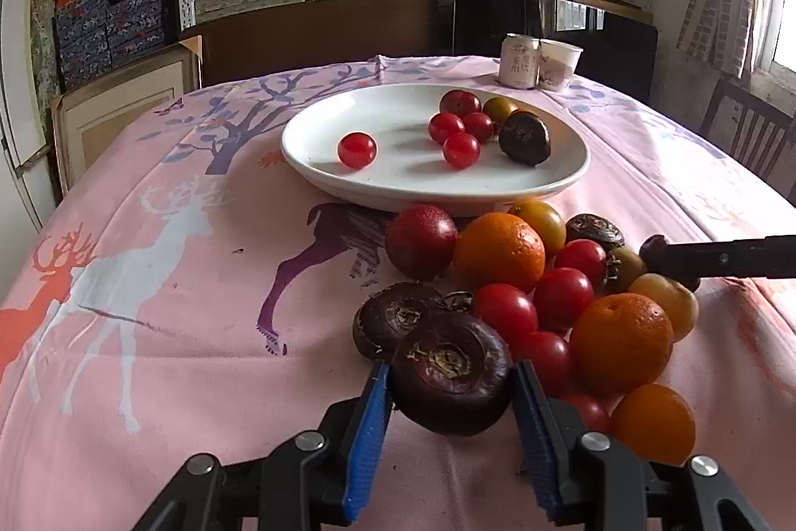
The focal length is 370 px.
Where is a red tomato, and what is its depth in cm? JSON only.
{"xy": [357, 149], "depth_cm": 26.3}
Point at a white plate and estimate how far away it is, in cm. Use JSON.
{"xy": [411, 171], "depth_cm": 28.3}
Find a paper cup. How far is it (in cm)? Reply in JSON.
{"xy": [559, 59], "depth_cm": 51.4}
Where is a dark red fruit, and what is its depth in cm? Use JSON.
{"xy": [451, 366], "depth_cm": 12.1}
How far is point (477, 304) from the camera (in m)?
0.161
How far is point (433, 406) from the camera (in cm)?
11.2
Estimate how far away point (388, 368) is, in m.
0.119
